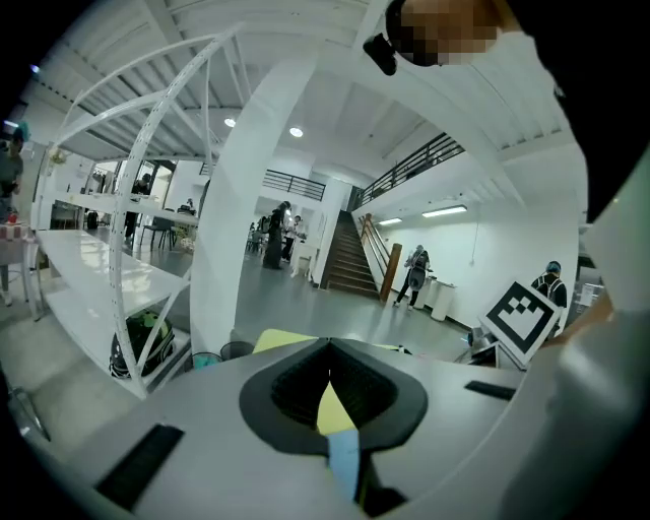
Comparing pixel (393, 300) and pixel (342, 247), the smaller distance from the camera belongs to pixel (393, 300).
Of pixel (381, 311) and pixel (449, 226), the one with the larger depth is pixel (449, 226).
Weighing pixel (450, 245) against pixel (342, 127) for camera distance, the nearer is pixel (450, 245).
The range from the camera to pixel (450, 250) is 2.86 m.
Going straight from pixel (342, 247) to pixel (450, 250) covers 2.60 m.
